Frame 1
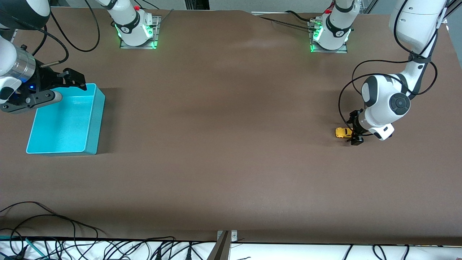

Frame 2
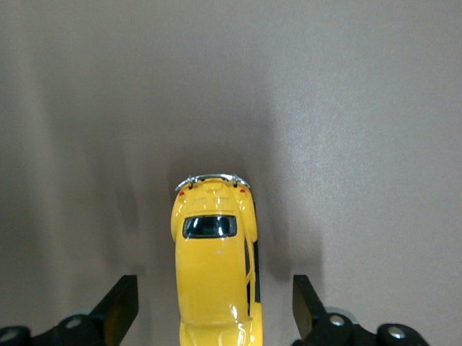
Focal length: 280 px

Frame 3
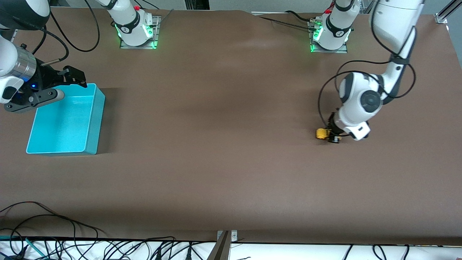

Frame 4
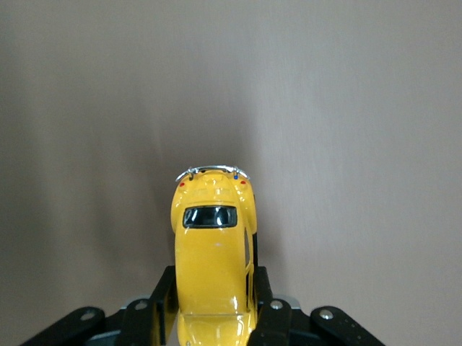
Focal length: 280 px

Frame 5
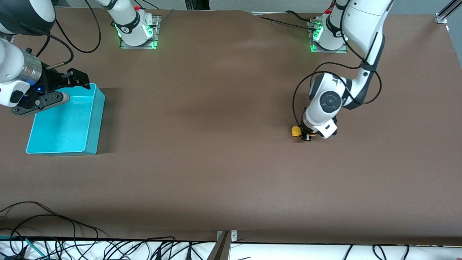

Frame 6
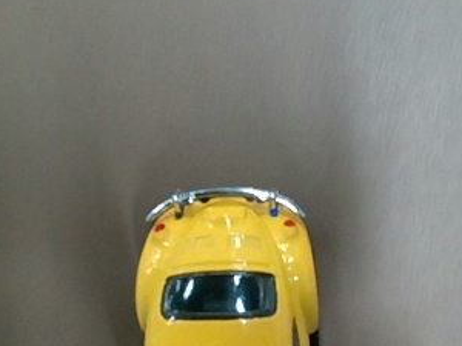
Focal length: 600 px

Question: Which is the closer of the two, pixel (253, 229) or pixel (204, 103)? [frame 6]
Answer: Pixel (253, 229).

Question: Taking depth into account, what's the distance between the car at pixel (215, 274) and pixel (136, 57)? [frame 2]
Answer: Around 12.3 centimeters.

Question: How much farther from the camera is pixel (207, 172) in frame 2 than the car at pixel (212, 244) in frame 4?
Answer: 3.4 centimeters.

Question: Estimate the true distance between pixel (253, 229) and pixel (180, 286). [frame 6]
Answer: Around 2.1 centimeters.

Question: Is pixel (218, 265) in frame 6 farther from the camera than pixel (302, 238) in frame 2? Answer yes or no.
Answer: No.

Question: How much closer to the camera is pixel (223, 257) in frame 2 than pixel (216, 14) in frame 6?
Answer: 3.1 centimeters.

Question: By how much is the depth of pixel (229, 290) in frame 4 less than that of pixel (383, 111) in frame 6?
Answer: 2.7 centimeters.

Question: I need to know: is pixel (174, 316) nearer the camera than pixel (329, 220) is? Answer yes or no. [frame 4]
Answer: Yes.

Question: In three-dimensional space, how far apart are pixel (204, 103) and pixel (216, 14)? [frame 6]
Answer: Around 2.3 centimeters.

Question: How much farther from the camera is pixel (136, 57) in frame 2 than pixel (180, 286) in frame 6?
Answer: 2.3 centimeters.

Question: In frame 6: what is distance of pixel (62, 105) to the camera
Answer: Around 16.6 centimeters.

